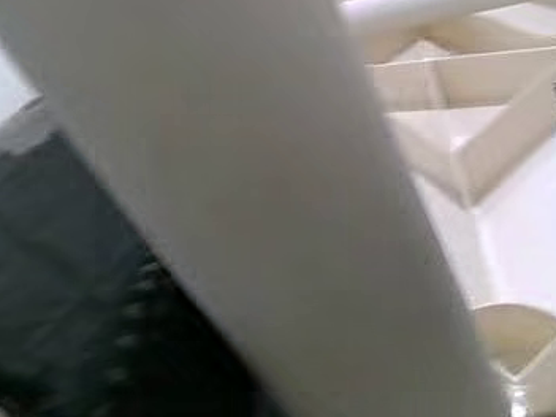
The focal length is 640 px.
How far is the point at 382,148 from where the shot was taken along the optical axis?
0.074m

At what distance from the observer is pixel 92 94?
7.1cm

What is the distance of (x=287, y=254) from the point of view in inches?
2.83

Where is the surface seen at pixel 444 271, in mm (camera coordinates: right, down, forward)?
(22, 8, 84)

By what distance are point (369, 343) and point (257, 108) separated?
32mm

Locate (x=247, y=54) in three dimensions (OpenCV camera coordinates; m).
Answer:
(-0.003, -0.016, 0.068)

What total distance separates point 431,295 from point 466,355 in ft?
0.047

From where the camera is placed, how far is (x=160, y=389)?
75 millimetres

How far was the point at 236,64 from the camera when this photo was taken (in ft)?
0.224

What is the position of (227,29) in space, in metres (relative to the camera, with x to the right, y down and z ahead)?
(-0.005, -0.019, 0.067)

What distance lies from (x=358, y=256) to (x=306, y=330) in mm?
11

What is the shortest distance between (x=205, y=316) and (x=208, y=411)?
0.011 m

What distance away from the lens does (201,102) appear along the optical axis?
0.069 m

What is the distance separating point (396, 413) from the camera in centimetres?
8.8

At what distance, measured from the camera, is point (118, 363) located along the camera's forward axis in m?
0.073

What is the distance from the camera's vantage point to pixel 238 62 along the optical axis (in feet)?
0.224

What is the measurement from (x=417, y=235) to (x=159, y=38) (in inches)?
1.49
